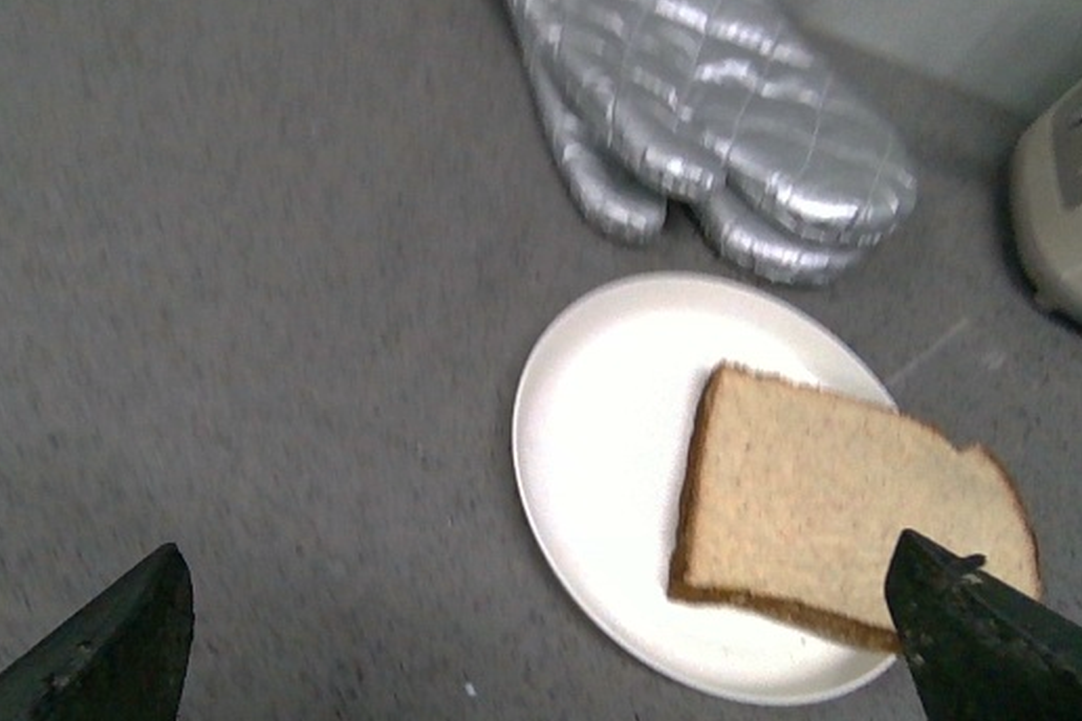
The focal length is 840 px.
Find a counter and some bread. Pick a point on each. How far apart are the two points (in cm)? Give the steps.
Counter: pixel (162, 214), depth ≈ 36.3 cm
Bread: pixel (831, 508), depth ≈ 33.2 cm
Difference in the image plane ≈ 30.4 cm
Depth difference = 36.3 − 33.2 = 3.1 cm
Straight-line distance = √(difference in the image plane² + depth difference²) = √(30.4² + 3.1²) = 30.6 cm
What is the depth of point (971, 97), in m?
0.556
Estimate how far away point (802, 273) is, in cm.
41.5
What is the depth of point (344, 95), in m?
0.426
